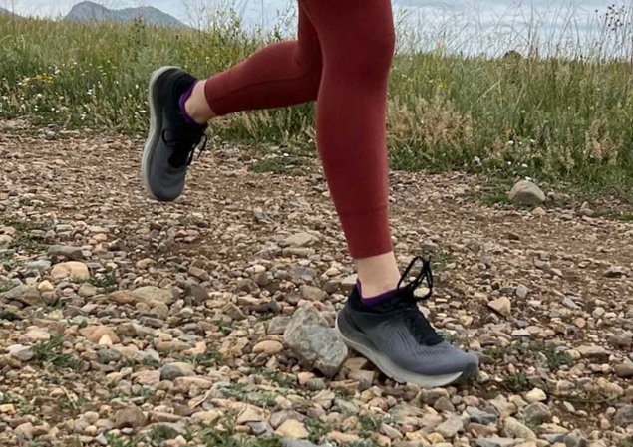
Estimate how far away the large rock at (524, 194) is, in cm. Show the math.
Edges: (507, 195), (545, 195)
Physical size ~ 17.6 cm
Size in the image = 545 - 507 = 38 px
Focal length ~ 810 px
Depth = focal length * physical size / size in the image = 810 * 17.6 / 38 = 375.2 cm
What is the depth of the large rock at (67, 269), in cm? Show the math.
Edges: (50, 270), (89, 271)
Physical size ~ 11.9 cm
Size in the image = sqrt((89 - 50)**2 + (271 - 270)**2) = 39 px
Depth = focal length * physical size / size in the image = 810 * 11.9 / 39 = 247.2 cm
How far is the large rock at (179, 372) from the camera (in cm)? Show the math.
Edges: (160, 376), (193, 367)
Physical size ~ 7.7 cm
Size in the image = sqrt((193 - 160)**2 + (376 - 367)**2) = 34 px
Depth = focal length * physical size / size in the image = 810 * 7.7 / 34 = 183.4 cm
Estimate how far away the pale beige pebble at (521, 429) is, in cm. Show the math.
Edges: (503, 419), (534, 439)
Physical size ~ 7.7 cm
Size in the image = sqrt((534 - 503)**2 + (439 - 419)**2) = 37 px
Depth = focal length * physical size / size in the image = 810 * 7.7 / 37 = 168.6 cm
